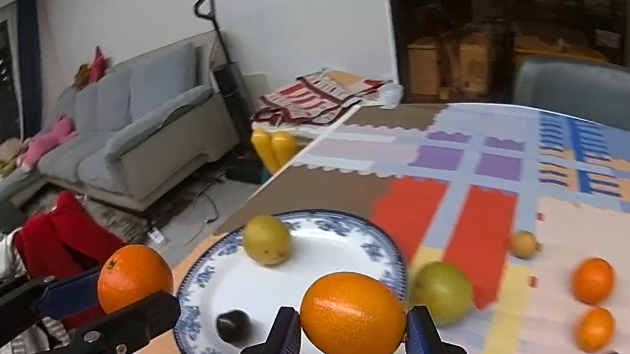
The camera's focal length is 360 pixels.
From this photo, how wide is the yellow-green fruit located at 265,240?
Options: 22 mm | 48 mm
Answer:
48 mm
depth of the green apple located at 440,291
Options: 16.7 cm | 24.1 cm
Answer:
24.1 cm
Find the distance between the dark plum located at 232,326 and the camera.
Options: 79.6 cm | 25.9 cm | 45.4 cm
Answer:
25.9 cm
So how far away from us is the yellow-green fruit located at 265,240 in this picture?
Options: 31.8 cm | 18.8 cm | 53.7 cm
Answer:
31.8 cm
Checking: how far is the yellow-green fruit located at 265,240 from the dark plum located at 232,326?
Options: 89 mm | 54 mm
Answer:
89 mm
